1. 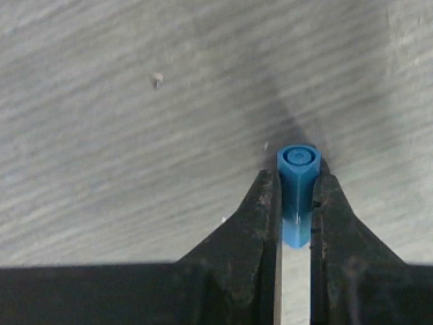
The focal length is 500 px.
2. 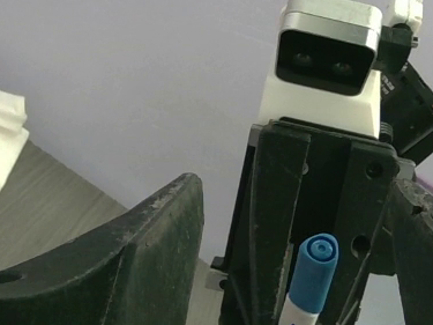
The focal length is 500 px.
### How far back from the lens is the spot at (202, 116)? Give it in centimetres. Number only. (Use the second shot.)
79.1

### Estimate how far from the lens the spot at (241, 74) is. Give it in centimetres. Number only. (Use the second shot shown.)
74.9

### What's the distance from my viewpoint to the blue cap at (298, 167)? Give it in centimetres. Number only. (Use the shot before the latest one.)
13.2

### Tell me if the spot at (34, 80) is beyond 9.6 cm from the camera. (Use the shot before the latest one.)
yes

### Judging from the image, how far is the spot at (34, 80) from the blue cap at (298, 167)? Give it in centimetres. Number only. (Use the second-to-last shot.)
7.5

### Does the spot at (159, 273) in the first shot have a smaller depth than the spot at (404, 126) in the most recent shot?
yes

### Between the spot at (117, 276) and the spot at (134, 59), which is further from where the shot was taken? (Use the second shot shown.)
spot at (134, 59)

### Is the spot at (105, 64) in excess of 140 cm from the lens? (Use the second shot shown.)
no

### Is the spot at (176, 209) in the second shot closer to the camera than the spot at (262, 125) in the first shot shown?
yes

